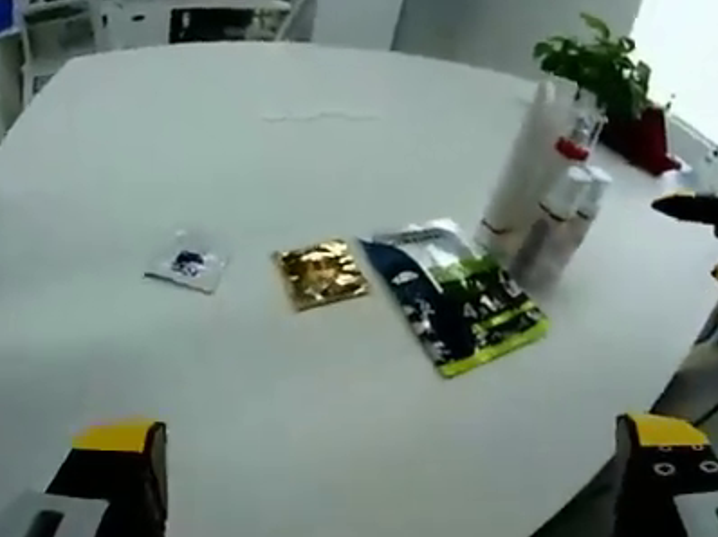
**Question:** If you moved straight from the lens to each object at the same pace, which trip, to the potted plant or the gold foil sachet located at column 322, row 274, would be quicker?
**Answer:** The gold foil sachet

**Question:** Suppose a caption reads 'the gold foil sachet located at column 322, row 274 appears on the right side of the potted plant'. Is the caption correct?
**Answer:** No

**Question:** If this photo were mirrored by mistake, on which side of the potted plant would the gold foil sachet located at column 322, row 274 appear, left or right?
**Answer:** Right

